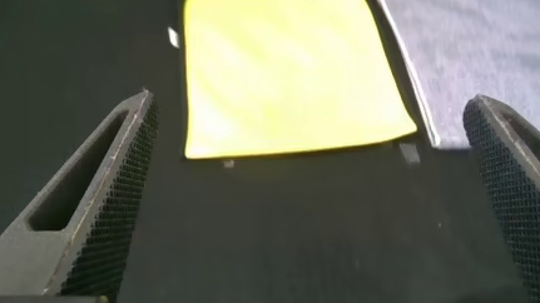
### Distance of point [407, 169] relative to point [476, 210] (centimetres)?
approximately 9.5 centimetres

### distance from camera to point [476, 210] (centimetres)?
approximately 49.4 centimetres

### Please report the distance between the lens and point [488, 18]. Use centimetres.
approximately 64.8 centimetres

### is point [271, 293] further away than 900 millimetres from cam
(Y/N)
N

